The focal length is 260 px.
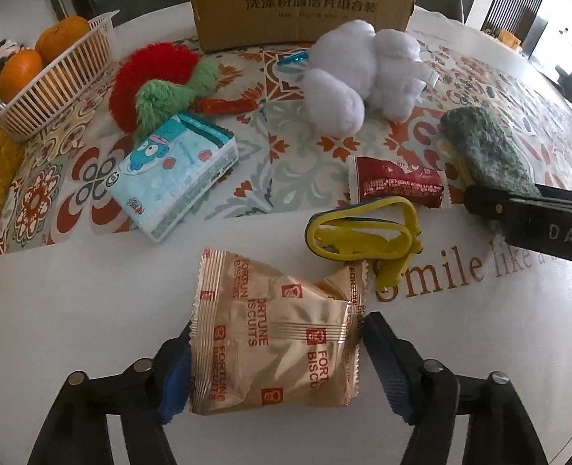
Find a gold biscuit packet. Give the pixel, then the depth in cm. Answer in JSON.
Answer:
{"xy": [273, 341], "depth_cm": 8.4}

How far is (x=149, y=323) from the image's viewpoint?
0.117 metres

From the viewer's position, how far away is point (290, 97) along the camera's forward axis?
0.598 ft

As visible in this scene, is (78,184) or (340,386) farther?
(78,184)

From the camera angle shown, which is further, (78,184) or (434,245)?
(78,184)

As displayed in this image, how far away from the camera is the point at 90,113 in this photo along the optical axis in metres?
0.195

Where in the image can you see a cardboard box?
[302, 5]

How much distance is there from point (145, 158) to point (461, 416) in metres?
0.239

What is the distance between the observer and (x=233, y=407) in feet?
0.250

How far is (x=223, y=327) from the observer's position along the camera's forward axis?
86 mm

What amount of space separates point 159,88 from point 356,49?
0.130m

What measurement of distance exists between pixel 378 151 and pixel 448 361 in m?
0.140

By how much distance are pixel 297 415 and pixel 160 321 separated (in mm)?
85

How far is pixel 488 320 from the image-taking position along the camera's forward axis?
11.4 cm

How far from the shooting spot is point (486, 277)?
125 mm

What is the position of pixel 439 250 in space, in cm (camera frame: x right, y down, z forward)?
(9.1, 0.9, 13.2)

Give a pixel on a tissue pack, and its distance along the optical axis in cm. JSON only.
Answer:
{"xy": [175, 171], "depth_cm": 12.1}

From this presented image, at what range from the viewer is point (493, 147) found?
0.139 metres

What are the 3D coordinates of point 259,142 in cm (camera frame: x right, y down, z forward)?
(-1.7, -6.0, 16.2)

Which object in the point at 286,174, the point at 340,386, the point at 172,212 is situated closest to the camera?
the point at 340,386
